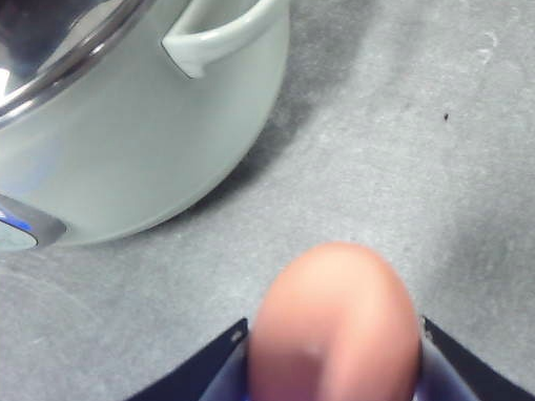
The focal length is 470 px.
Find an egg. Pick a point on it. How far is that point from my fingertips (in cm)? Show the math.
Where the fingertips would meet: pixel (332, 330), depth ≈ 13.4 cm
Egg: pixel (335, 342), depth ≈ 10.0 cm
Forward = object depth - fingertip depth = 10.0 - 13.4 = -3.4 cm
Right of the fingertips ≈ 0.1 cm
Down from the fingertips ≈ -0.4 cm
Distance = √(forward² + right² + down²) = √((-3.4)² + 0.1² + (-0.4)²) = 3.4 cm
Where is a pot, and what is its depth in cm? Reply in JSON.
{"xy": [131, 96], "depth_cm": 18.6}
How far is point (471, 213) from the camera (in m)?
0.268
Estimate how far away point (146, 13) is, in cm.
17.2
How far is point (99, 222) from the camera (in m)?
0.240
